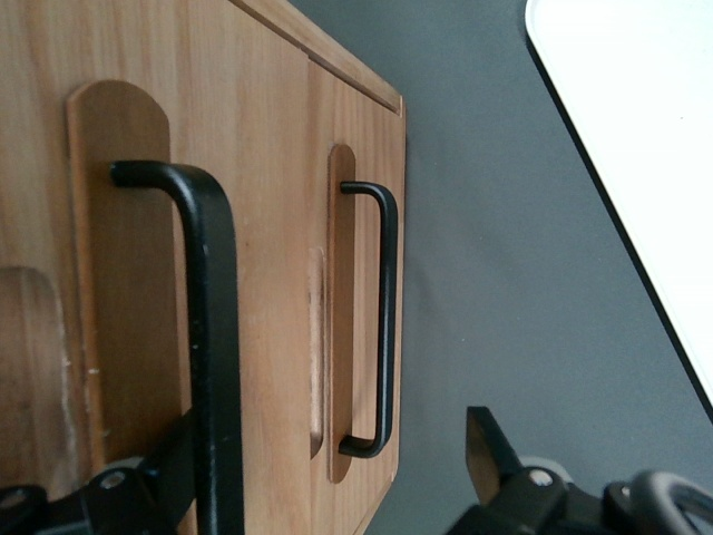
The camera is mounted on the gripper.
1. At what distance from the camera does the spot at (67, 358) appear (inches)? Return JSON.
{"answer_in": 4.4}
2. What is the distance between the camera and the spot at (187, 230) (inches)? Return JSON.
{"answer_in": 4.2}
3. How far off is the spot at (71, 225) from whoever took this picture (inches)? Return JSON.
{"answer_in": 4.3}
